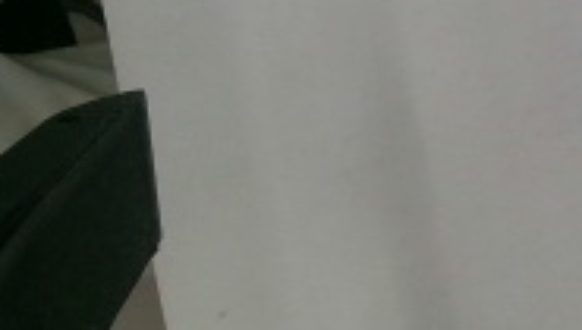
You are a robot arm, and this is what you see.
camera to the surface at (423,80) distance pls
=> Approximately 243 mm.
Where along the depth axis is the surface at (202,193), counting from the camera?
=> Roughly 253 mm from the viewpoint.
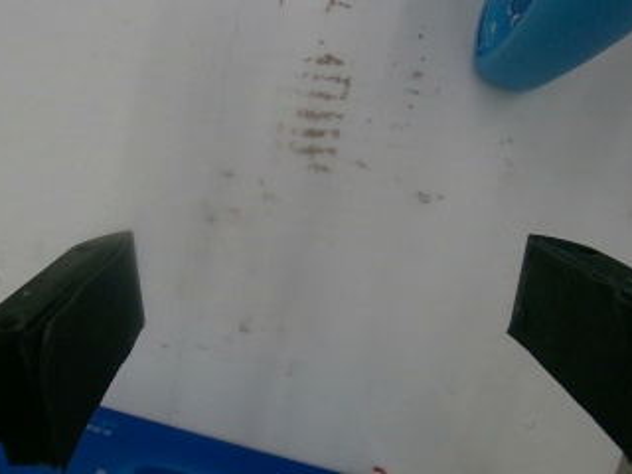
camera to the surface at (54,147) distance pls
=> Approximately 276 mm.
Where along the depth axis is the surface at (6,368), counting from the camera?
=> Roughly 58 mm from the viewpoint.
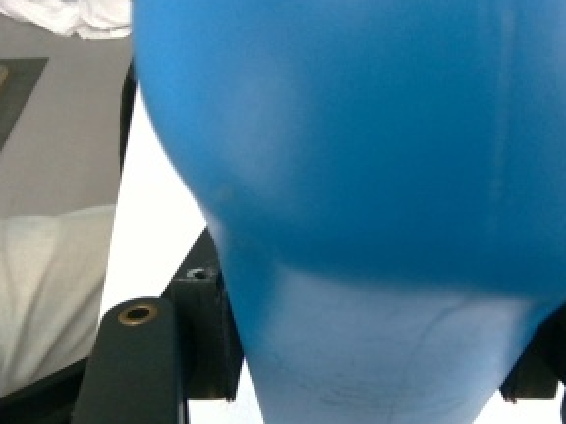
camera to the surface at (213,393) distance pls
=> Approximately 80 mm.
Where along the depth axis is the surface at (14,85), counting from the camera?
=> Roughly 1470 mm from the viewpoint.
